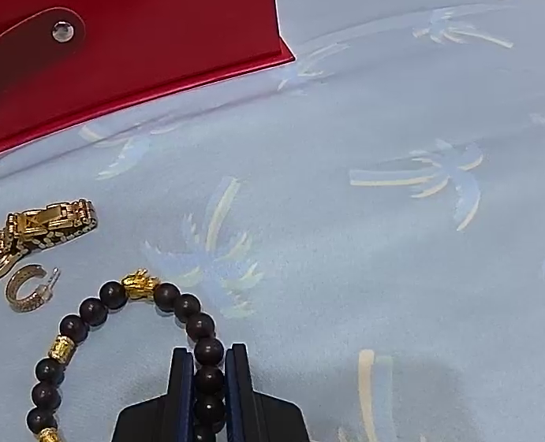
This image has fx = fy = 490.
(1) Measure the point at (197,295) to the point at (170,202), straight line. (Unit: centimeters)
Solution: 4.3 cm
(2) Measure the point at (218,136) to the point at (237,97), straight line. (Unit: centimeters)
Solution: 2.8 cm
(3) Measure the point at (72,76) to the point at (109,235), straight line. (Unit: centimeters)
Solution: 9.0 cm
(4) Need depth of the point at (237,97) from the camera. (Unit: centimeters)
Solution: 21.3 cm
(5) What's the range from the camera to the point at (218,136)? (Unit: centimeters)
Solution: 19.5 cm
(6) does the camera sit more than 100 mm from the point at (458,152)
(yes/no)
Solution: yes
